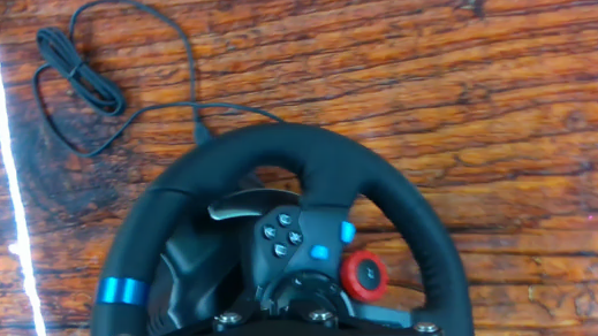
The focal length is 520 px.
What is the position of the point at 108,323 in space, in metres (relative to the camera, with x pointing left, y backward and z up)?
(0.098, -0.264, -0.080)

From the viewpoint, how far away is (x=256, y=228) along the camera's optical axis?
0.34 metres

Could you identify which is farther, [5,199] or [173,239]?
[5,199]

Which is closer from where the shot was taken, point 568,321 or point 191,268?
point 191,268

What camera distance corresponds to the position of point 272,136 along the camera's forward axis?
0.36 meters

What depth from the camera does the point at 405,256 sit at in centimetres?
49.9

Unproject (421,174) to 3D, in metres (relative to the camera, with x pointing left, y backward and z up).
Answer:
(-0.113, -0.489, -0.006)

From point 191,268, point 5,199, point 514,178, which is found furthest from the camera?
point 5,199

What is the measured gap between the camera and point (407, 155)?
488 millimetres

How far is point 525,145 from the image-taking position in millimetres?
479

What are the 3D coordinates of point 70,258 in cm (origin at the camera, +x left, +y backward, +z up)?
(23.4, -52.7, -9.3)

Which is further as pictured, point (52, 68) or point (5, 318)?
point (5, 318)

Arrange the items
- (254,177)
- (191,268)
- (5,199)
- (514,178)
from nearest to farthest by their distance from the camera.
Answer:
(191,268)
(254,177)
(514,178)
(5,199)

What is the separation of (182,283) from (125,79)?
8.86 inches

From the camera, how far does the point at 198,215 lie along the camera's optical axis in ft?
1.27

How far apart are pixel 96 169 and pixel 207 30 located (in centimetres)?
17.7

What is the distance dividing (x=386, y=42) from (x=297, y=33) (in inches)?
3.18

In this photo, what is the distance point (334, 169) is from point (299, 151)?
0.03 m

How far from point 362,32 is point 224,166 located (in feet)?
0.71

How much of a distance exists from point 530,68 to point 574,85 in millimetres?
41

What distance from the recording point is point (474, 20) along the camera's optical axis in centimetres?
46.8

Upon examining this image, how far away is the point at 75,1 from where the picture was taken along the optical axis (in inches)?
19.38

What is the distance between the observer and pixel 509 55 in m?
0.47
